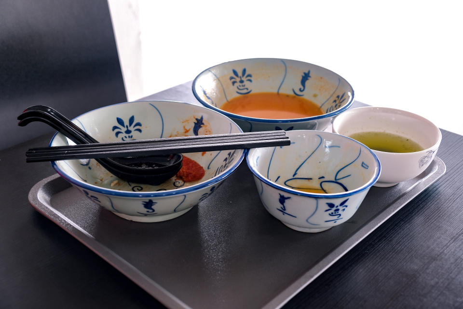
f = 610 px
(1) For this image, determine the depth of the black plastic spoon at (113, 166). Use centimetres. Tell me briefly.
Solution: 56.6 centimeters from the camera.
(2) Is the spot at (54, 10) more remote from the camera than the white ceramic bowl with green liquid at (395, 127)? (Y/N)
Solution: Y
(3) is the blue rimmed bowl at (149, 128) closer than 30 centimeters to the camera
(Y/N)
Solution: N
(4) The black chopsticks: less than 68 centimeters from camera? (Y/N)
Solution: Y
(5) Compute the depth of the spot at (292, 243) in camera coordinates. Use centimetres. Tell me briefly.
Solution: It's roughly 51.9 centimeters from the lens.
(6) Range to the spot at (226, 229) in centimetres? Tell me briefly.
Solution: Around 53.4 centimeters.
